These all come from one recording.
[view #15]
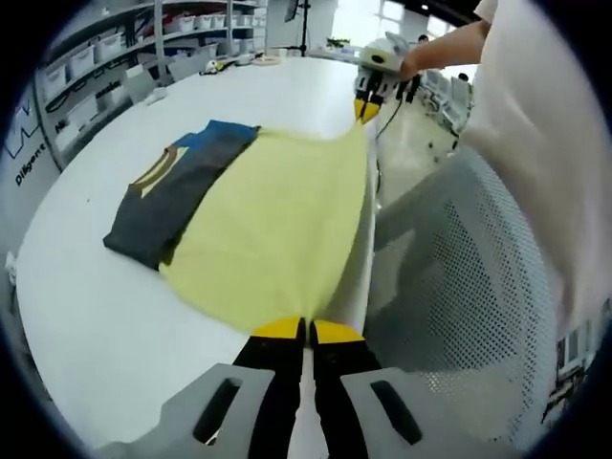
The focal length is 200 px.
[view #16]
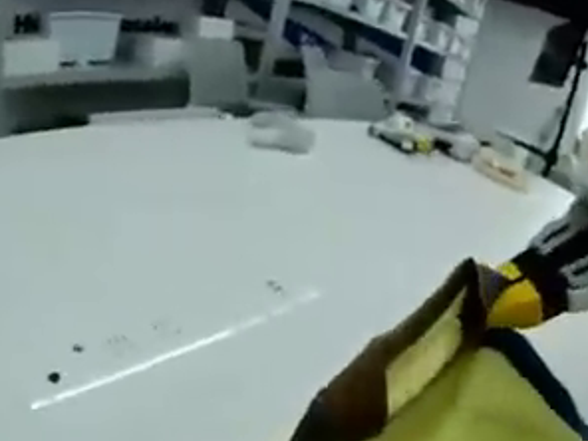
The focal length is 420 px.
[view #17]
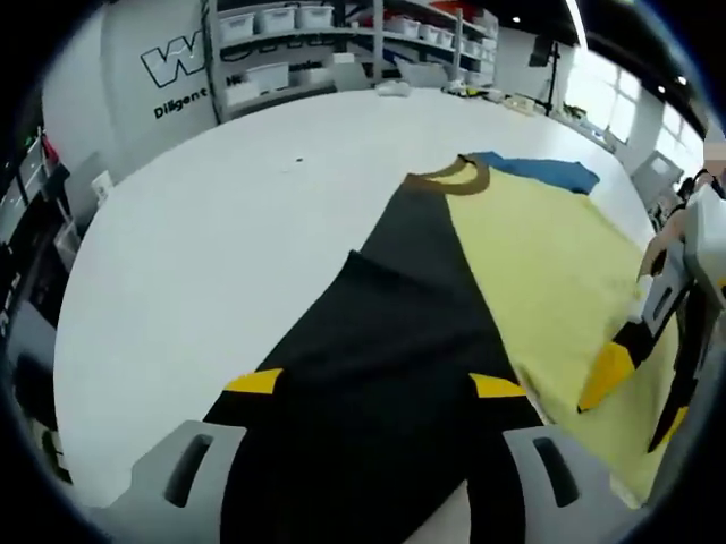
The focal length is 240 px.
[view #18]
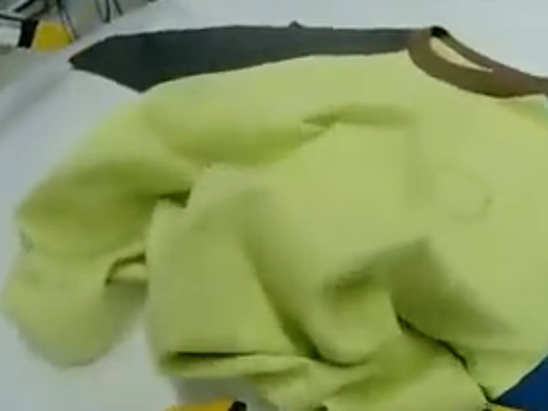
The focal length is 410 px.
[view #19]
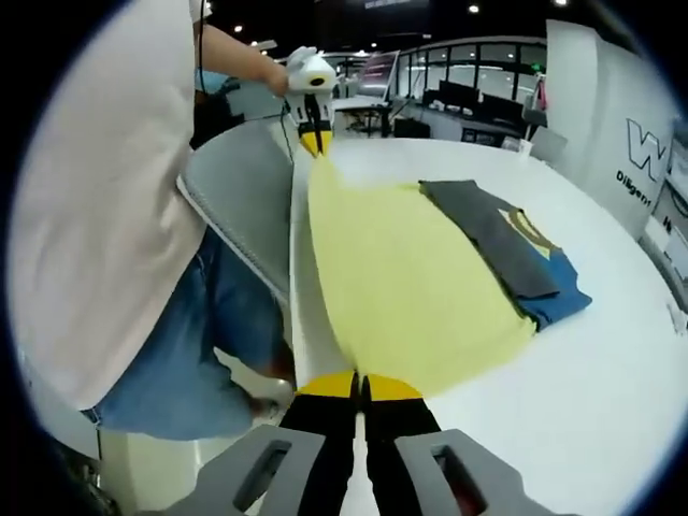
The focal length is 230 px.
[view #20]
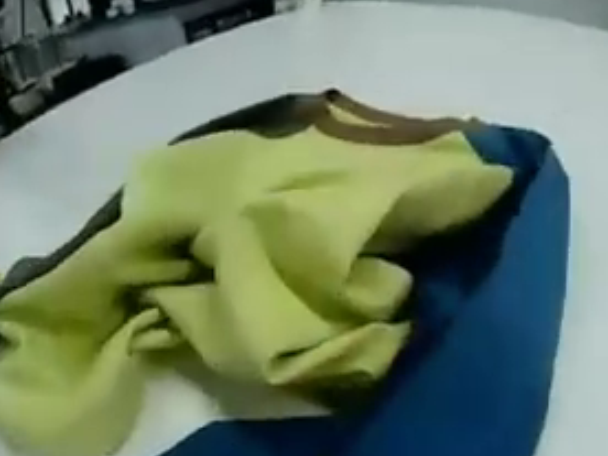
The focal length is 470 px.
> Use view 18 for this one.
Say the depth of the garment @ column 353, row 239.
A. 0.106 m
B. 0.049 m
A
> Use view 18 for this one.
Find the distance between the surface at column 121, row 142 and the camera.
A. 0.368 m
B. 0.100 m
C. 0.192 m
C
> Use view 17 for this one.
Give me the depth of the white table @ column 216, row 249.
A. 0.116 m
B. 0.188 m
B
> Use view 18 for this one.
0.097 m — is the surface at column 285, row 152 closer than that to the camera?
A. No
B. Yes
A
